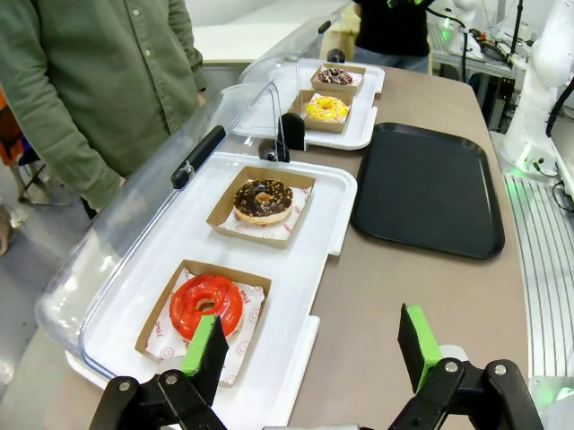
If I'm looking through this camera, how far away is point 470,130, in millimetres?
It's 684 mm away.

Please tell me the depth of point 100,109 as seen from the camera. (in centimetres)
Depth: 52.6 cm.

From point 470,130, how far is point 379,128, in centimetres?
~24.1 cm

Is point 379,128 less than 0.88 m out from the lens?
Yes.

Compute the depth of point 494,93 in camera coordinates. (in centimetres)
Roughly 154.0 cm from the viewpoint.

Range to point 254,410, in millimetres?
Looks like 315 mm.

